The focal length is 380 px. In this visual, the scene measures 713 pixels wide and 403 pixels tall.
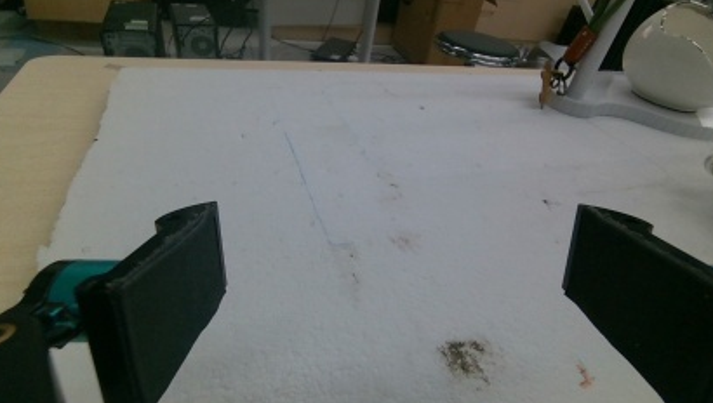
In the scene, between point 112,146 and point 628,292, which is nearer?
point 628,292

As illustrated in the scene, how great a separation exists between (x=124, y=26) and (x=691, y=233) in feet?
5.114

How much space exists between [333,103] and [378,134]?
64mm

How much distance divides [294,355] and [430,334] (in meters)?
0.063

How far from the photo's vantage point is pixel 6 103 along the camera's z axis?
1.028 ft

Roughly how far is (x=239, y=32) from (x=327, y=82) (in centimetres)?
218.2

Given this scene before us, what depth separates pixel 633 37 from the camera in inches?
17.40

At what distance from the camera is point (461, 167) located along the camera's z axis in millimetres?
299

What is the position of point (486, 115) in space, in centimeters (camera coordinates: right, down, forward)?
(13.3, -8.8, 38.5)

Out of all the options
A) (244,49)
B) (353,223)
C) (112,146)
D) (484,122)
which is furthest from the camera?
(244,49)

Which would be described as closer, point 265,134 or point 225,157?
point 225,157

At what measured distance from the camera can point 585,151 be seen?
354 millimetres

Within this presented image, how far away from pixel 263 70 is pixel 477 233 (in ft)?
0.931

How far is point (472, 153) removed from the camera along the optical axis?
0.318m

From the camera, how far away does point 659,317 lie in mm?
69

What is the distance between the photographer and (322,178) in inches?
10.29

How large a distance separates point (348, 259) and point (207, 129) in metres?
0.163

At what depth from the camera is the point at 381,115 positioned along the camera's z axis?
35.1 cm

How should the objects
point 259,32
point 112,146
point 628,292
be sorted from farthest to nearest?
point 259,32
point 112,146
point 628,292

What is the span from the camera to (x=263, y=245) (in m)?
0.206

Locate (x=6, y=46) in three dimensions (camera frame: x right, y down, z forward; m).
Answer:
(-1.699, -0.755, 1.819)

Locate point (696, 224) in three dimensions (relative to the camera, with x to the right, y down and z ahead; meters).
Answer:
(0.257, 0.018, 0.283)

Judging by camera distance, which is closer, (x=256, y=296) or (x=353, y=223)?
(x=256, y=296)
